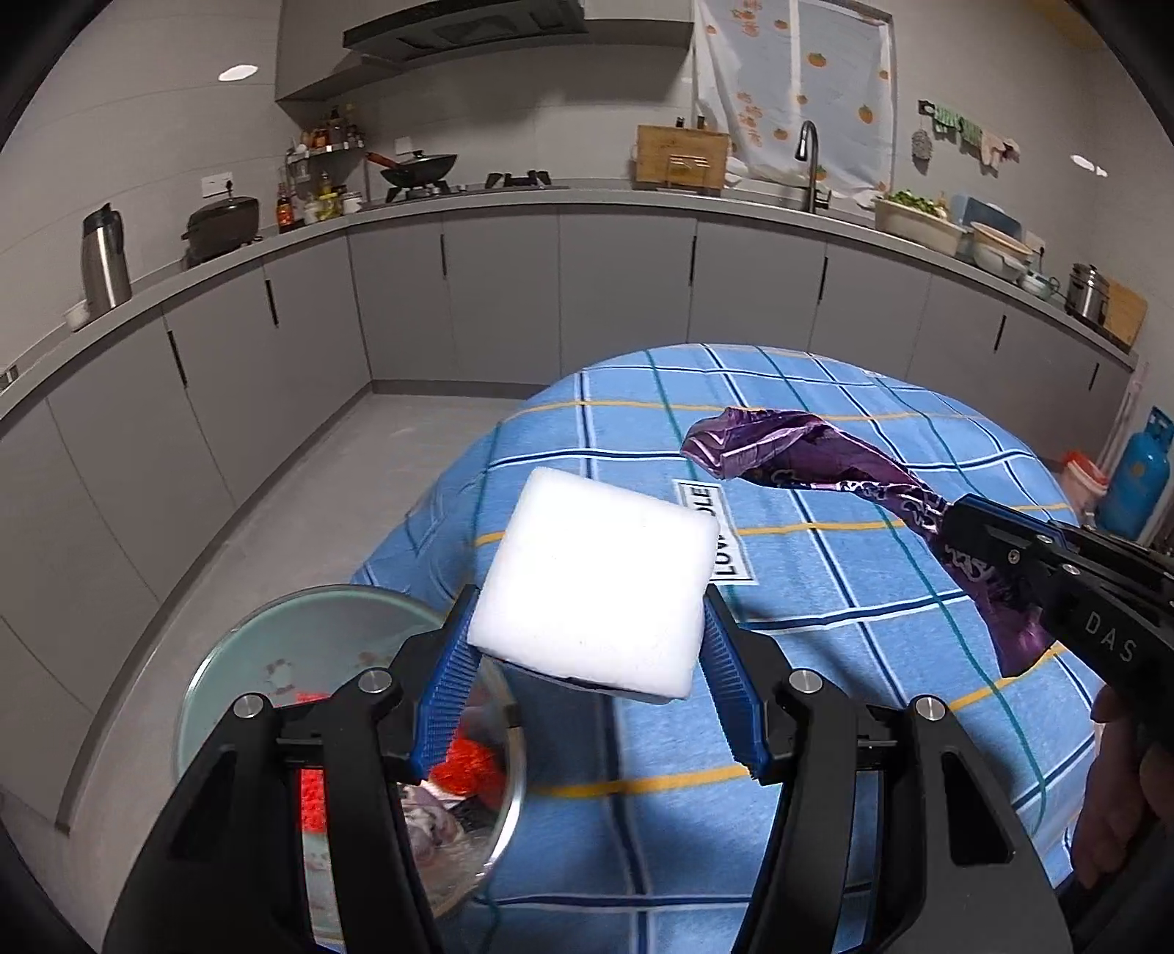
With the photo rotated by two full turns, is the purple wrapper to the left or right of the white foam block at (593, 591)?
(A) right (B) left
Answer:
A
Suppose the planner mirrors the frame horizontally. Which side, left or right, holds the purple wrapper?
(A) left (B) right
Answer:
A
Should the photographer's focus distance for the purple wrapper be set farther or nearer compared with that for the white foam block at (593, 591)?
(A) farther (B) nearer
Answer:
A
